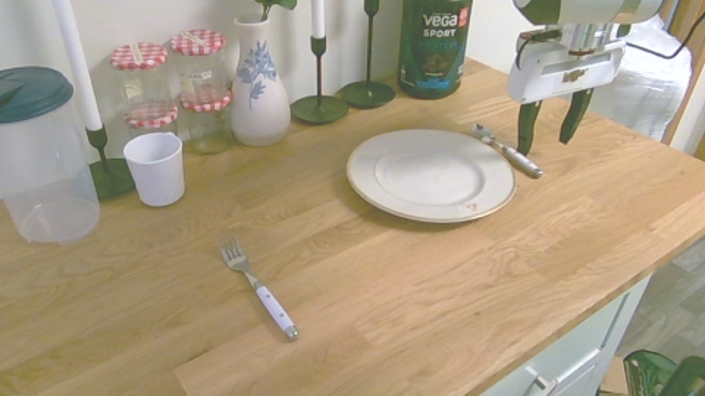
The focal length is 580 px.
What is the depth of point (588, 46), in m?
0.79
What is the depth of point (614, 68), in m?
0.87
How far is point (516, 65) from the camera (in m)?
0.80
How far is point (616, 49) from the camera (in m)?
0.85
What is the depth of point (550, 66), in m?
0.81
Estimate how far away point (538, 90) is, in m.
0.82
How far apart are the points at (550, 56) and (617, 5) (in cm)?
13.4
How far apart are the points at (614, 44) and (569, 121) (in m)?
0.13
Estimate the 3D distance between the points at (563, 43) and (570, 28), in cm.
2.2
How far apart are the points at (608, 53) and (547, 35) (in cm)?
13.0
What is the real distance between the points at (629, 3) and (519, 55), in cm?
15.1
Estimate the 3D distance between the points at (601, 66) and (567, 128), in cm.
10.7
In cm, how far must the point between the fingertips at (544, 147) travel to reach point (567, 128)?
4.8
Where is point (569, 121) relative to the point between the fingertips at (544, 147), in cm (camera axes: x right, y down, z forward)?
3.6, -4.1, -0.8
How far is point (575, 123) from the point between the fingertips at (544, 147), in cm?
5.8
